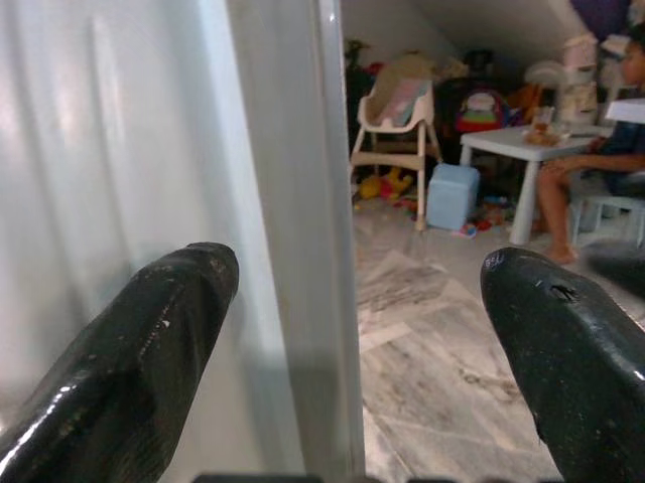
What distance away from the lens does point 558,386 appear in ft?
0.231

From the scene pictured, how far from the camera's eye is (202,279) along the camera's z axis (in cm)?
8.0

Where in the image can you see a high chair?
(392, 112)

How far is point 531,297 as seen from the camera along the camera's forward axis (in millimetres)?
77

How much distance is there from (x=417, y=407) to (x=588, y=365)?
1101 millimetres

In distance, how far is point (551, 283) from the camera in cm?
7.5

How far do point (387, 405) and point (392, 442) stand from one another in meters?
0.101

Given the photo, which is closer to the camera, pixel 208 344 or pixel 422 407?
pixel 208 344

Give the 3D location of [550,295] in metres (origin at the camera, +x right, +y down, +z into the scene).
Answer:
(0.040, 0.010, 0.072)

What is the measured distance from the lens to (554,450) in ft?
0.240

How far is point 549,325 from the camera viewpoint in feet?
0.237

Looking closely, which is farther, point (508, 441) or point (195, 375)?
point (508, 441)

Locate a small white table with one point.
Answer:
(524, 147)

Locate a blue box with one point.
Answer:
(449, 194)

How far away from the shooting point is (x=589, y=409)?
6.4 centimetres

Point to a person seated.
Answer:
(605, 151)

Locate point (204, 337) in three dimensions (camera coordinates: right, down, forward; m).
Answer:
(-0.023, 0.018, 0.076)

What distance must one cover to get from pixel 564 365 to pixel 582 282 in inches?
0.67

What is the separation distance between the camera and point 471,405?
1064 millimetres

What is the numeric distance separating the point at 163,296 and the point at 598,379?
0.230ft
